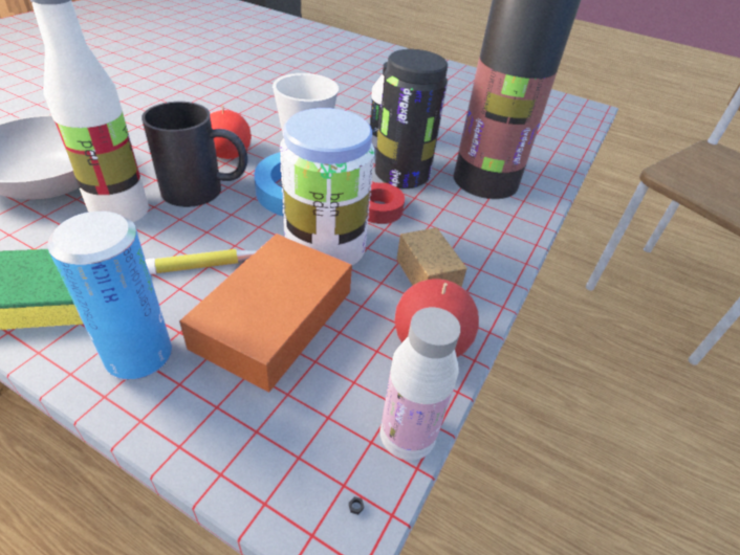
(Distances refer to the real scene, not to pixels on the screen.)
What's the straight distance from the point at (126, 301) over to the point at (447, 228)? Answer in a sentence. Between the point at (126, 301) and the point at (447, 228), the distance is 35.8cm.
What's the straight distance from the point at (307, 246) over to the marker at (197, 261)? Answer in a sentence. Between the point at (307, 246) and the marker at (197, 261), the distance is 11.1cm.
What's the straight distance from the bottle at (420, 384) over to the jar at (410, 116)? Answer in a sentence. Between the bottle at (420, 384) and the jar at (410, 116), the distance is 35.5cm.
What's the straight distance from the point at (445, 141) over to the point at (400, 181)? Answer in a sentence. Between the point at (445, 141) and the point at (400, 181), the distance is 15.7cm.
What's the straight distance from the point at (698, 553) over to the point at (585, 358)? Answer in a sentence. Between the point at (698, 553) and the point at (585, 358), the distance is 54.6cm.
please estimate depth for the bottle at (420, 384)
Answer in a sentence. The picture puts the bottle at (420, 384) at a depth of 31.2cm.
